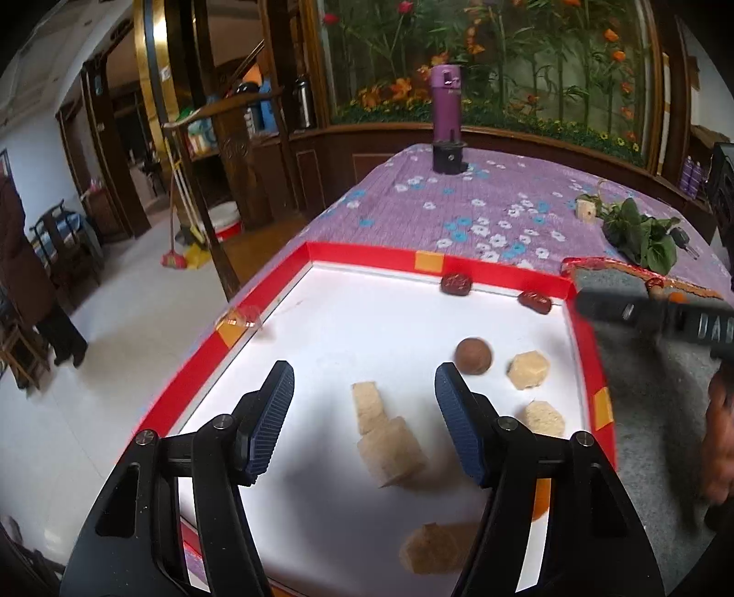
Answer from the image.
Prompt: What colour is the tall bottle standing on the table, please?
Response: Purple, with a black base

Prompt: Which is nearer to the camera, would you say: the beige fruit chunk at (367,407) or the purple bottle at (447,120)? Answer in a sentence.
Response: The beige fruit chunk is closest.

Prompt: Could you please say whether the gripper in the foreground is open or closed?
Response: It is open

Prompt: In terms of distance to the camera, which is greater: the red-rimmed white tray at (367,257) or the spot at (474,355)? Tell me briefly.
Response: Farther: the red-rimmed white tray

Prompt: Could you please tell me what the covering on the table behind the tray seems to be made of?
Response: Fabric

